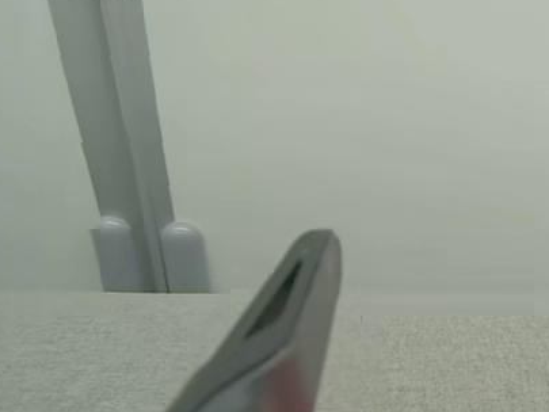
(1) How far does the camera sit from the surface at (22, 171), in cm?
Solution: approx. 71.6 cm
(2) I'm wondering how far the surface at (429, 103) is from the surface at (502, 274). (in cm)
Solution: approx. 21.6 cm
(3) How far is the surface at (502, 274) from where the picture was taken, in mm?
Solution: approx. 692 mm
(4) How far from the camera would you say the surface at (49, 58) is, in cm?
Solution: approx. 64.9 cm
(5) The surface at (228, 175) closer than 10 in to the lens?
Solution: nope
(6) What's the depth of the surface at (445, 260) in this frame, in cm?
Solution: approx. 69.5 cm
